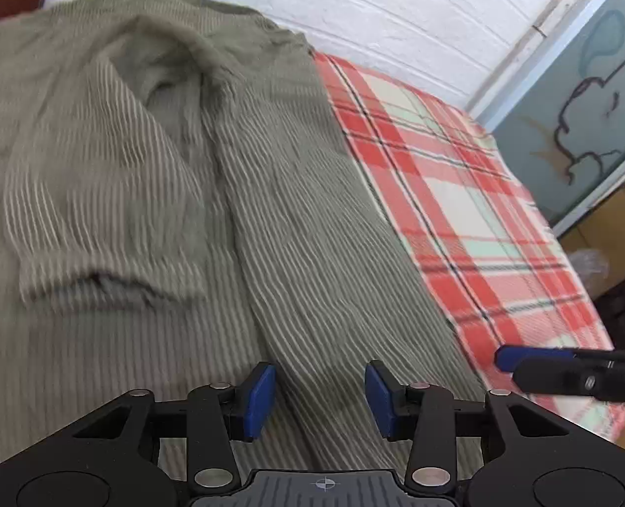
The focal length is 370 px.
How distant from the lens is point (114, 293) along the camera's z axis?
0.152 metres

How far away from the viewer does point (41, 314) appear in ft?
0.433

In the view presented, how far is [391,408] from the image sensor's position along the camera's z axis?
0.098m

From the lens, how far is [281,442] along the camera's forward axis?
0.485ft

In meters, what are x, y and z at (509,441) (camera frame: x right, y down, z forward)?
(0.041, 0.038, 0.062)

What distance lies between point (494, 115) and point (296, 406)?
77.4 centimetres

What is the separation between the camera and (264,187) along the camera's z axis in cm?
22.5

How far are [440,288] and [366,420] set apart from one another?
142mm

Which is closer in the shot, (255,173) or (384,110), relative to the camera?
(255,173)

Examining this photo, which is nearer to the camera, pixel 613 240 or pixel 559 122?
pixel 559 122

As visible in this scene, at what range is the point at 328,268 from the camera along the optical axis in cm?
21.5

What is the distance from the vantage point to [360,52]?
54.9 cm

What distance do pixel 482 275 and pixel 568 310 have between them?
162 mm

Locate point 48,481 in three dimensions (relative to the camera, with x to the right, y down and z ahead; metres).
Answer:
(-0.050, 0.041, 0.046)

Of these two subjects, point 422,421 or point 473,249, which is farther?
point 473,249

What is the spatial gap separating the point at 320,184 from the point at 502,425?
214 millimetres

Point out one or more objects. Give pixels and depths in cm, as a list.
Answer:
- red plaid blanket [451, 183]: 40.7 cm
- white wall [356, 0]: 46.6 cm
- ribbed olive-green garment [118, 204]: 17.8 cm

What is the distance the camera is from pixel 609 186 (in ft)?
3.758
